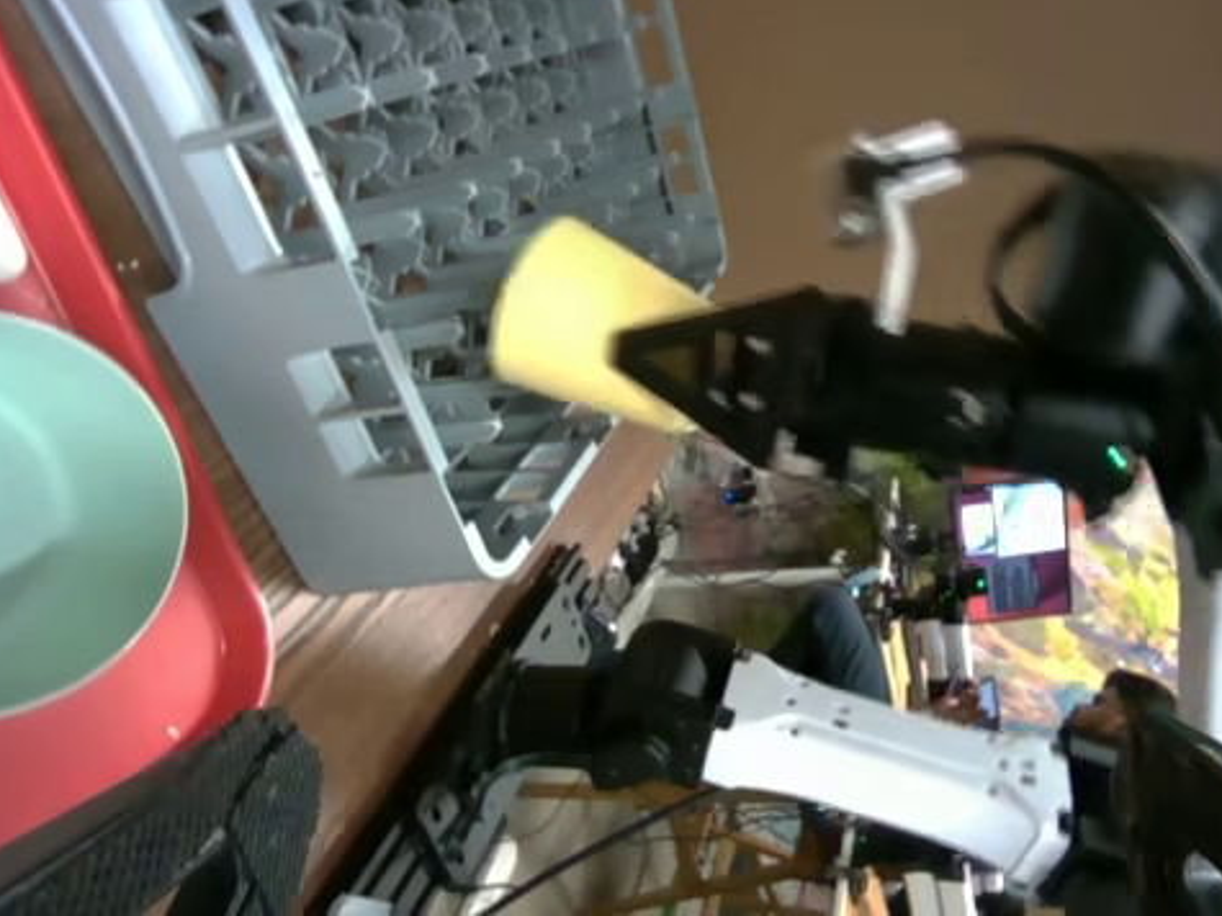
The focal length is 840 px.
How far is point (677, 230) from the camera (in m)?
0.776
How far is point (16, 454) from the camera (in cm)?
27.9
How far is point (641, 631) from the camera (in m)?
0.490
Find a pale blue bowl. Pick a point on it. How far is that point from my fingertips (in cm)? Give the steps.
Where the fingertips would meet: pixel (709, 750), depth ≈ 9.5 cm
Pale blue bowl: pixel (37, 469), depth ≈ 28.3 cm
Forward = object depth − fingertip depth = 28.3 − 9.5 = 18.8 cm
Right of the fingertips ≈ -23.2 cm
Down from the fingertips ≈ -2.9 cm
Straight-line distance = √(forward² + right² + down²) = √(18.8² + (-23.2)² + (-2.9)²) = 30.0 cm
